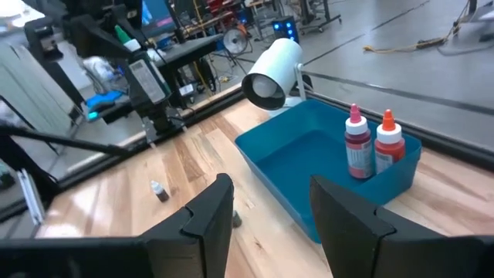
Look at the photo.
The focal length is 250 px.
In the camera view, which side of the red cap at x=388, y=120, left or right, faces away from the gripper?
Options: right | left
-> right
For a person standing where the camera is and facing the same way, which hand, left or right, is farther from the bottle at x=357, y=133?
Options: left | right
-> left
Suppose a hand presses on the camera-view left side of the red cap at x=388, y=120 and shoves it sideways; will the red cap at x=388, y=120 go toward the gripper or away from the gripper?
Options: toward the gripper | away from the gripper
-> away from the gripper
